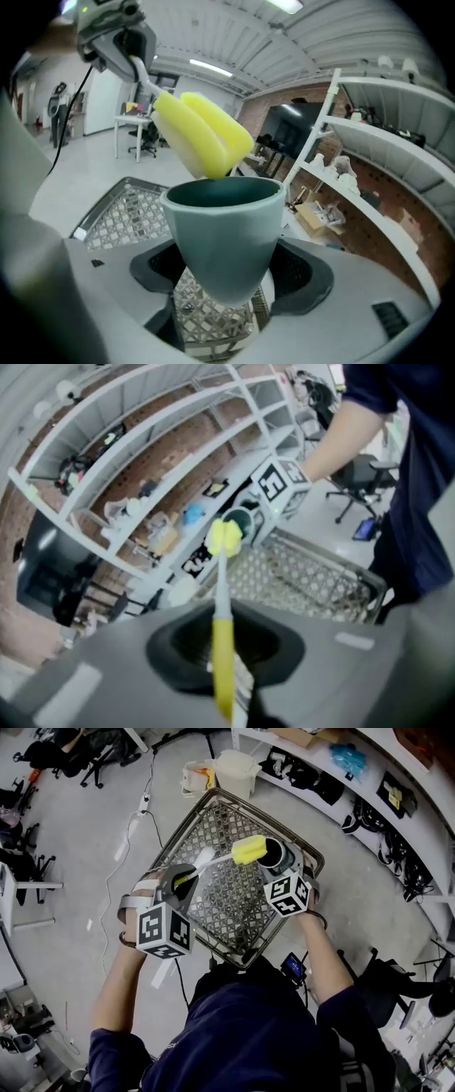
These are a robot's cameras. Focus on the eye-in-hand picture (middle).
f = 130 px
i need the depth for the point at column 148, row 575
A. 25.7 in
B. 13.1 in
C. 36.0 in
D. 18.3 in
C. 36.0 in
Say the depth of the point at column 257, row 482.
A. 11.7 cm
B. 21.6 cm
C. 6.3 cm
B. 21.6 cm
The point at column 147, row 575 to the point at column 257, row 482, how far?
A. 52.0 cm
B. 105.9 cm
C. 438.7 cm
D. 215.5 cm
B. 105.9 cm
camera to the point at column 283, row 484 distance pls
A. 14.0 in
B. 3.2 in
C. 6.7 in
C. 6.7 in
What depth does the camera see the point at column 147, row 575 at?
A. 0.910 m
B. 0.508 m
A. 0.910 m
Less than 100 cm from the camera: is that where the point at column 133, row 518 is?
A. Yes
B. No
A. Yes
